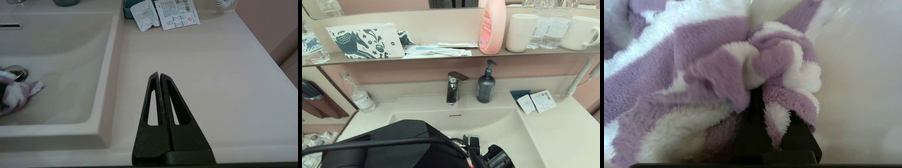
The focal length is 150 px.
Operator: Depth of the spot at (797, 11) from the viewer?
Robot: about 12.4 cm
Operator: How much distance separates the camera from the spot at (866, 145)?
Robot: about 14.4 cm
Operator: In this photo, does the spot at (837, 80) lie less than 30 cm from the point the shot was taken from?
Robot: yep
